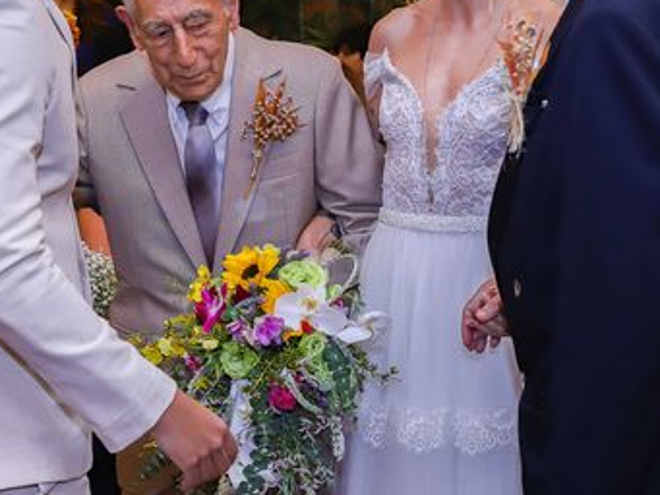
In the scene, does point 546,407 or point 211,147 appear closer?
point 546,407

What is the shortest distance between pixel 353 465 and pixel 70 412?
109 centimetres

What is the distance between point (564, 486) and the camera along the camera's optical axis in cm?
170

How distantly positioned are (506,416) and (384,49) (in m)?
0.84

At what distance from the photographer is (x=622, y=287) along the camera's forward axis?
165 cm

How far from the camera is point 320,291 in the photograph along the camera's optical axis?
2.47 m

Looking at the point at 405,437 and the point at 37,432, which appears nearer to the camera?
the point at 37,432

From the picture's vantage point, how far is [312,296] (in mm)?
2457

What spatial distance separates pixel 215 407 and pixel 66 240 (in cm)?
63

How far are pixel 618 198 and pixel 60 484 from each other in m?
0.86

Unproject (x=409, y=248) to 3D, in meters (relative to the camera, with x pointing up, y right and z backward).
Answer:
(0.00, 0.16, -2.89)

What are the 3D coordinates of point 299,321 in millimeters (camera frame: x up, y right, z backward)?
(-128, -53, -2436)

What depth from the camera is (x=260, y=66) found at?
2794 millimetres

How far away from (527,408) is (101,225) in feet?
5.98

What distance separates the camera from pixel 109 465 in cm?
350

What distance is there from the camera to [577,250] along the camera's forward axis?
5.49ft

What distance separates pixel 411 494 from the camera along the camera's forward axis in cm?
286

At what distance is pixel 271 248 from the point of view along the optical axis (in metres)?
2.49

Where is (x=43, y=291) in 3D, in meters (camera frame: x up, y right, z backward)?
(-0.05, -0.35, -1.75)

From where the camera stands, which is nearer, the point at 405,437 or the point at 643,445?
the point at 643,445

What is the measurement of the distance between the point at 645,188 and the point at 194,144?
1325mm
